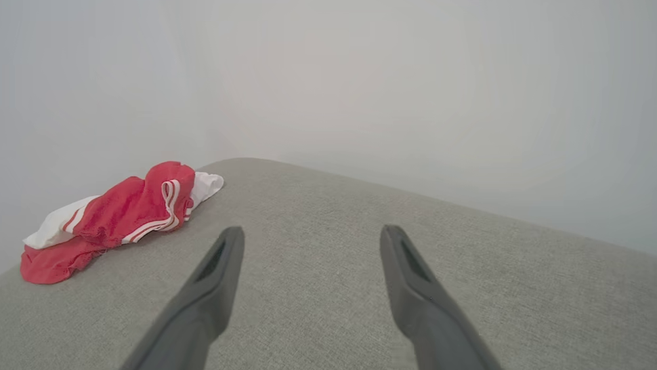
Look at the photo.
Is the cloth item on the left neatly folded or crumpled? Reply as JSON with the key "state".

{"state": "crumpled"}

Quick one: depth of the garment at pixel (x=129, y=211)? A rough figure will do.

about 40 cm

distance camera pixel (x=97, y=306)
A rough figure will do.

about 32 cm

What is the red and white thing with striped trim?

It is a piece of fabric that looks like a garment.

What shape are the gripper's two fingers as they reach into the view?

They are long and taper to narrow, rounded tips.

